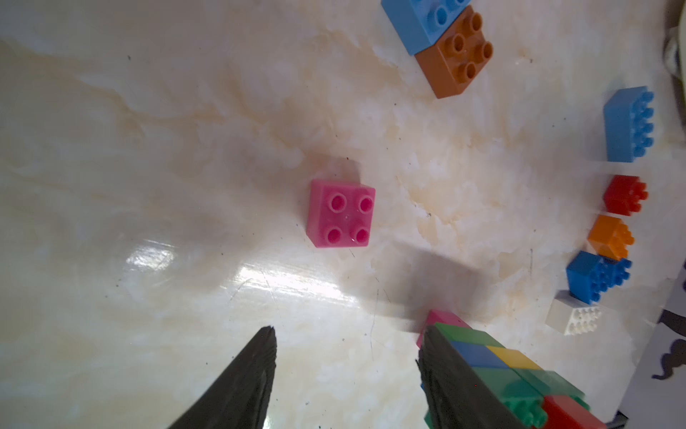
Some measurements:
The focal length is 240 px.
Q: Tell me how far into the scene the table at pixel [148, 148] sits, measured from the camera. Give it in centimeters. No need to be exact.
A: ~10 centimeters
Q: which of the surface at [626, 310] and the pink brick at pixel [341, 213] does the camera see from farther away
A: The surface at [626, 310]
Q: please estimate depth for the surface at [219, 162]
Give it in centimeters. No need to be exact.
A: ~11 centimeters
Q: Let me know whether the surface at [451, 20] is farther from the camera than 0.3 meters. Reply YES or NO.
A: NO
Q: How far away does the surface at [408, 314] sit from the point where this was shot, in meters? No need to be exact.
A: ~0.19 meters
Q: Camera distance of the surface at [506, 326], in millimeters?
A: ~250 millimeters
